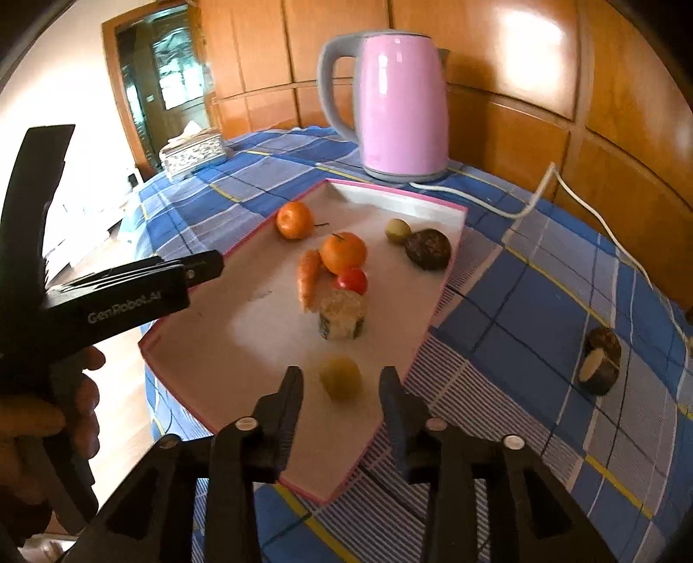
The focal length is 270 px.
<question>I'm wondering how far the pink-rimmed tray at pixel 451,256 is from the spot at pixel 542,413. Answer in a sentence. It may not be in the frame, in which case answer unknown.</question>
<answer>Measured point to point, the spot at pixel 542,413 and the pink-rimmed tray at pixel 451,256 are 0.154 m apart.</answer>
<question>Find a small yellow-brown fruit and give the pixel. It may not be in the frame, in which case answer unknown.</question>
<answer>341,377</answer>
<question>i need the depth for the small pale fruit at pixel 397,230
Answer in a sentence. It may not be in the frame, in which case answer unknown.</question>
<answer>In this image, the depth of the small pale fruit at pixel 397,230 is roughly 0.255 m.</answer>
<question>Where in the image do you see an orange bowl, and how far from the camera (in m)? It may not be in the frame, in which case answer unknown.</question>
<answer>unknown</answer>
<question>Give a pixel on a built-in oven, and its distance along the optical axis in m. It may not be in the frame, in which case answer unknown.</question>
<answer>unknown</answer>
